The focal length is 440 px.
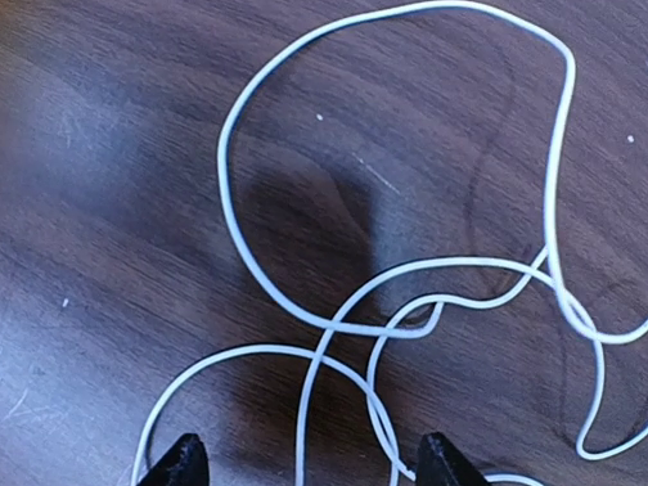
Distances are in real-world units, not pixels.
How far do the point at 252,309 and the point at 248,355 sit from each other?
0.013 meters

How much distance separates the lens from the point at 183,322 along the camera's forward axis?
0.371 ft

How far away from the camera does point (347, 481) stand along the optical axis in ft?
0.370

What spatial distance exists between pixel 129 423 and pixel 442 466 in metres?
0.088

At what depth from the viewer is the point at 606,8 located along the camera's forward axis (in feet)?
0.392

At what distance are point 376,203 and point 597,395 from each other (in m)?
0.095

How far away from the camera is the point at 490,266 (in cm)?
11.5

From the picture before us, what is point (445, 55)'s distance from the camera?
11.7cm

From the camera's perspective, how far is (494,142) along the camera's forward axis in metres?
0.117

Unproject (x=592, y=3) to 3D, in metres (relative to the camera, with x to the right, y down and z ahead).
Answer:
(0.097, -0.084, 0.119)

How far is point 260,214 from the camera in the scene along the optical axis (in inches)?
4.50

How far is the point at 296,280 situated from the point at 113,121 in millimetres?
71

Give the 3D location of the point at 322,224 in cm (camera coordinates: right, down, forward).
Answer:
(-0.1, -0.5, 11.5)

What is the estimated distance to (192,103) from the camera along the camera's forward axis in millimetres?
115

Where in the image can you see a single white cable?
(556, 284)
